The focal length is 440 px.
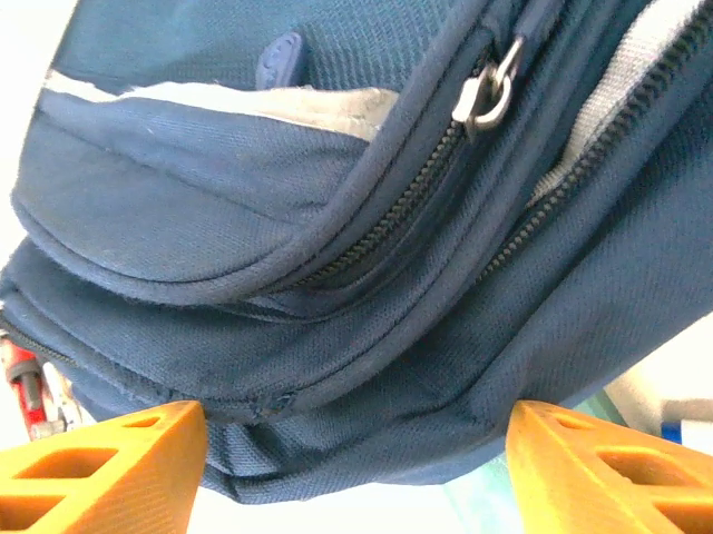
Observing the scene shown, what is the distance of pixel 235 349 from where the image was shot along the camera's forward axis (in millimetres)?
95

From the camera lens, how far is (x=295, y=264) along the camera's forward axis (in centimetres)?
8.2

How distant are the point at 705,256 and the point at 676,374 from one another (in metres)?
0.09

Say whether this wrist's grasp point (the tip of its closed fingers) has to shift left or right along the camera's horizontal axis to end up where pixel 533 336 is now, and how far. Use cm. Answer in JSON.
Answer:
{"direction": "right", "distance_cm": 3.5}

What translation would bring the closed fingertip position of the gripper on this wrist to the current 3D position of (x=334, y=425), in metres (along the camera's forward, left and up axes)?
(0.000, 0.005, -0.001)

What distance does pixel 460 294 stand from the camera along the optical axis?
88 millimetres

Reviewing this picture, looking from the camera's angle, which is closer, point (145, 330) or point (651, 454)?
point (651, 454)

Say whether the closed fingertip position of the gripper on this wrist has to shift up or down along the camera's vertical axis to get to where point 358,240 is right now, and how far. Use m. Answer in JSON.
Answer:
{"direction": "up", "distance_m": 0.038}

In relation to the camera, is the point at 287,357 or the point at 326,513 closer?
the point at 287,357

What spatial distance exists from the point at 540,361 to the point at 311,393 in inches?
1.83

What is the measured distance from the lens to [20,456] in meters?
0.07

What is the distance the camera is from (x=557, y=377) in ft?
0.29

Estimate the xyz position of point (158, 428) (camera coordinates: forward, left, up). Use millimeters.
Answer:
(78, 35, -29)

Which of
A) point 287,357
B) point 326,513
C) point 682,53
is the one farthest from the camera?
point 326,513

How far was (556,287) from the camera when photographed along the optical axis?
87mm

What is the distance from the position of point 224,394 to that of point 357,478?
3.3 centimetres

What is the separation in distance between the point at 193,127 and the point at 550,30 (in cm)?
7.7

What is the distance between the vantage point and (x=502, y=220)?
82 millimetres

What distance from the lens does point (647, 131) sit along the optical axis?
7.5 centimetres

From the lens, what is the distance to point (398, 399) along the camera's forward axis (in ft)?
0.31

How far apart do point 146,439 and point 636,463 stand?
82mm

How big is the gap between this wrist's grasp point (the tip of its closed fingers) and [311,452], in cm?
1.2

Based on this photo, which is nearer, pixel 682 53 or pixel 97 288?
pixel 682 53

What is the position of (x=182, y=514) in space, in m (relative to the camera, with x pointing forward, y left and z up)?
(0.084, 0.033, -0.048)

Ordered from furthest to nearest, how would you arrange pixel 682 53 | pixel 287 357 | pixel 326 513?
1. pixel 326 513
2. pixel 287 357
3. pixel 682 53

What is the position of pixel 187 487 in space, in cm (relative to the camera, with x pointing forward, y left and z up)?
(8.7, 3.3, -4.5)
